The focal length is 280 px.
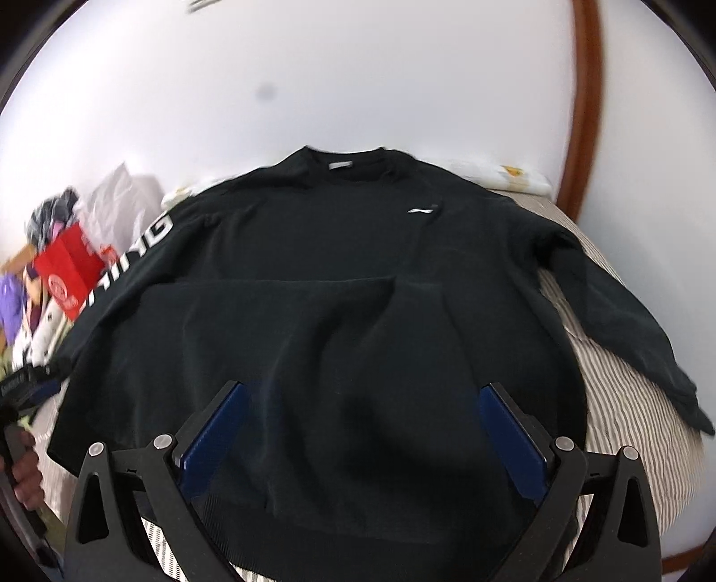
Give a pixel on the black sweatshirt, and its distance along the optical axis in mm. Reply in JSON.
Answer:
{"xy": [313, 287], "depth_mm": 260}

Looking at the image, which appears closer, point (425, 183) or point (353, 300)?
point (353, 300)

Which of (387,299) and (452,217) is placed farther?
(452,217)

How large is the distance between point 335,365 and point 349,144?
0.496m

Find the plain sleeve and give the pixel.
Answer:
(636, 323)

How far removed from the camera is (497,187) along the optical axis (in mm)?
519

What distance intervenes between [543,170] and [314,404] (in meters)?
0.702

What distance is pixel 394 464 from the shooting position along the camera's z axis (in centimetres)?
15.8

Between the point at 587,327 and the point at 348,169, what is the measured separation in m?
0.474

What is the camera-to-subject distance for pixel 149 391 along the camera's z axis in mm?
202

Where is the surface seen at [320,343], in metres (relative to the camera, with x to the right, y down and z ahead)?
(-0.036, 0.032, 0.222)

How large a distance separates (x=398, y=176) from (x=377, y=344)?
388 mm

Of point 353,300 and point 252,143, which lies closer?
point 353,300

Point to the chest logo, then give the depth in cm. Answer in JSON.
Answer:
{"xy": [421, 210], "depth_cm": 41.5}

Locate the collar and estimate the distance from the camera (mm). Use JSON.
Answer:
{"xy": [345, 157], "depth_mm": 489}

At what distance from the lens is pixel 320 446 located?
6.46 inches

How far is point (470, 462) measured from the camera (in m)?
0.155

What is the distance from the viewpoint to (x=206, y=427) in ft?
0.242

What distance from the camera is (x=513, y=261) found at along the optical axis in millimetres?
308

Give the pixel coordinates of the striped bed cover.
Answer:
[627, 430]

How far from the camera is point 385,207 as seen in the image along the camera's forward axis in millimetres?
430

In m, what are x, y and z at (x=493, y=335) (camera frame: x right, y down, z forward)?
(0.121, 0.029, 0.238)
